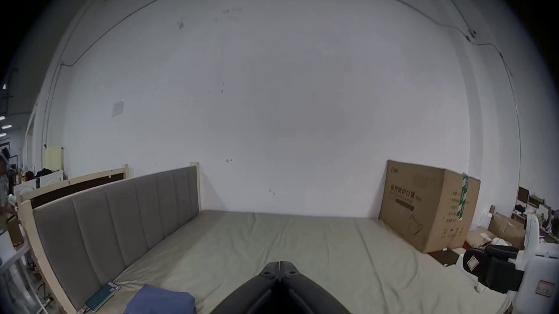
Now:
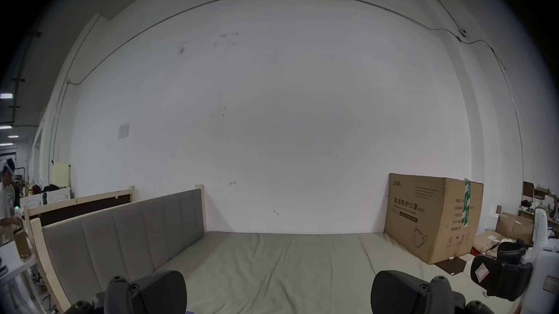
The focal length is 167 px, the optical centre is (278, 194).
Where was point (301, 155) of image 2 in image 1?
[300, 135]
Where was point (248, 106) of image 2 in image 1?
[248, 83]
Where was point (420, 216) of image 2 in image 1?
[416, 205]
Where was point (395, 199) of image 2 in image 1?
[392, 186]
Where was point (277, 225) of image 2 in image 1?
[273, 205]
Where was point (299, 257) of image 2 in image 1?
[295, 237]
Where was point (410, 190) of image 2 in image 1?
[408, 178]
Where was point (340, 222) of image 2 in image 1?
[336, 205]
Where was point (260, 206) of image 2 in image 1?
[256, 185]
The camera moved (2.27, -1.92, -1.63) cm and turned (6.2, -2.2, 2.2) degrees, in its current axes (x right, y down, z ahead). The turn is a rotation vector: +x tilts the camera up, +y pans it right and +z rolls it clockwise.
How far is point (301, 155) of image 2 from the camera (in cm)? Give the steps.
In image 1: (300, 135)
Lens distortion: small
Corrected for the turn = (300, 135) rotated by (-6.2, 2.2, -2.2) degrees = (304, 153)
Shift in x = 304 − 301 = 3 px, too small to triangulate
Estimated depth ≈ 118.0 cm
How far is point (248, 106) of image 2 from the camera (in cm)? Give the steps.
In image 1: (248, 83)
Lens distortion: too large to triangulate
Estimated depth ≈ 115.4 cm
